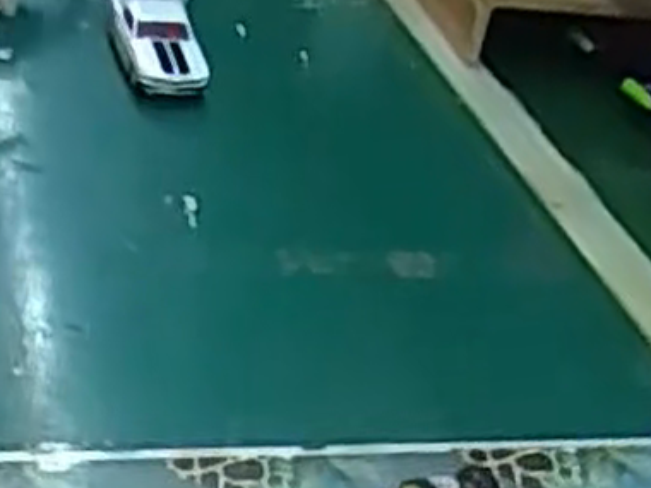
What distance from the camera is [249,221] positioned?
75.3cm

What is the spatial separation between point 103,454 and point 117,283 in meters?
0.17

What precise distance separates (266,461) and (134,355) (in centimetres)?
15.3

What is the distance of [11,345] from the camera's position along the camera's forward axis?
0.63 metres

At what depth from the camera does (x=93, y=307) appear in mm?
718

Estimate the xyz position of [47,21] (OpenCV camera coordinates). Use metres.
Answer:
(-0.220, -0.177, 0.971)

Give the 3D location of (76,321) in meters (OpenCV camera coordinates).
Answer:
(-0.144, 0.045, 0.713)

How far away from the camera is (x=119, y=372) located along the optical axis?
71.4cm

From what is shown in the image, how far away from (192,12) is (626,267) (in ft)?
1.21

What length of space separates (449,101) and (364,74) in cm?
6.7

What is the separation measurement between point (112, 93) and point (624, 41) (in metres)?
0.40

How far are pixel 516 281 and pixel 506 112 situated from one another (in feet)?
0.83

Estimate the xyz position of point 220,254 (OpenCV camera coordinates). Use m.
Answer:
(-0.063, 0.006, 0.740)

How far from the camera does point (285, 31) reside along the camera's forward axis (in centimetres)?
99.2

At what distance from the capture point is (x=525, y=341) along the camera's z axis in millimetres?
733

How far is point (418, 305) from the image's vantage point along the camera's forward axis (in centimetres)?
73.5

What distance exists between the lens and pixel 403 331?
0.73 meters

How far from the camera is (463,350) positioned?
72.8 centimetres
